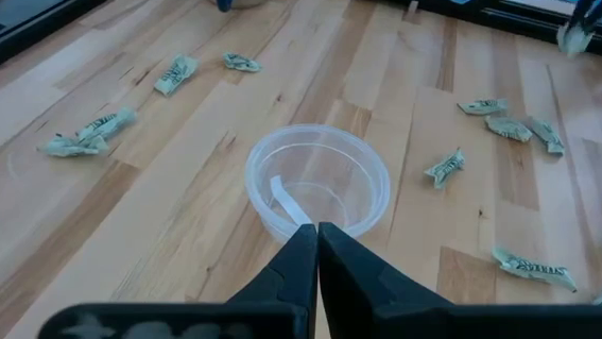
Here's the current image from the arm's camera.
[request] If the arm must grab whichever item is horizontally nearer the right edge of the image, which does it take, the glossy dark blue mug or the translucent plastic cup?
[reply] The translucent plastic cup
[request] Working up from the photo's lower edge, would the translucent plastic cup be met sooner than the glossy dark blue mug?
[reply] Yes
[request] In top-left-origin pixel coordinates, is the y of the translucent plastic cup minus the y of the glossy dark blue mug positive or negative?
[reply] Positive
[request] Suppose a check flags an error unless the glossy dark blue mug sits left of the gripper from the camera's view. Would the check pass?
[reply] Yes
